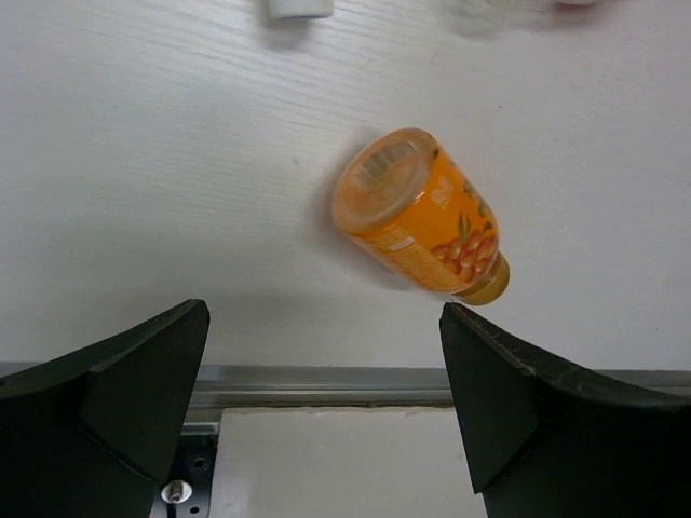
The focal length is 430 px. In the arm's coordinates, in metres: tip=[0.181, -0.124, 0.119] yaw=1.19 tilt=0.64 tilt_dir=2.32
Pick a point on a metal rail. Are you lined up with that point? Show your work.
Metal rail: pixel (325, 380)
Spot straight below the gripper: (272, 236)
Offset right in the image ≈ 0.032 m
Offset up in the image ≈ -0.108 m
Image right, in the arm's axes = (cos(yaw), sin(yaw)) = (cos(1.19), sin(1.19)) = (0.372, 0.928)
Image up, in the arm's axes = (-sin(yaw), cos(yaw)) = (-0.928, 0.372)
Move = offset right × image right + offset up × image up = 0.032 × (0.372, 0.928) + (-0.108) × (-0.928, 0.372) = (0.112, -0.010) m
Goal = tip + move = (0.181, -0.124) + (0.112, -0.010) = (0.293, -0.134) m
Distance to move = √(0.112² + (-0.010)²) = 0.112 m
Lined up (within 0.02 m)? 0.112 ≥ 0.02, so no
